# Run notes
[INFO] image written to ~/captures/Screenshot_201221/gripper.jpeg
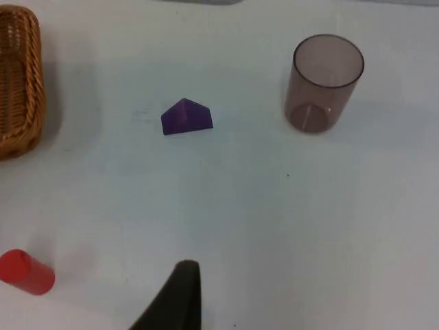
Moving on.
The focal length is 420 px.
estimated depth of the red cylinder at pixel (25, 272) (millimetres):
358
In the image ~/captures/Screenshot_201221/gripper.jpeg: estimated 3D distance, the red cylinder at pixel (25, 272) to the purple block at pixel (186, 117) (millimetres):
222
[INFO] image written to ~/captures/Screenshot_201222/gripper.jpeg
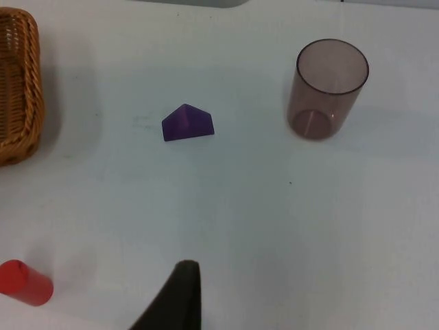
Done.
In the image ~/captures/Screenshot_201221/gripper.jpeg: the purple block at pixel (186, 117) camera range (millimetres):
466
